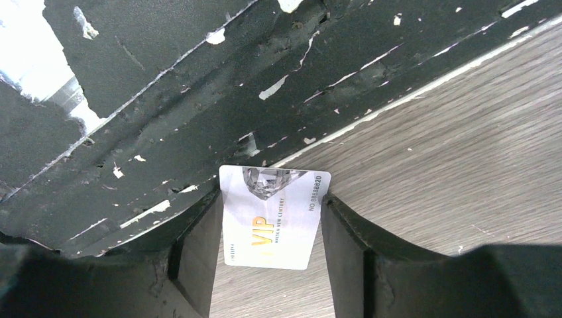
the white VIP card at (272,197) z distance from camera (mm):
148
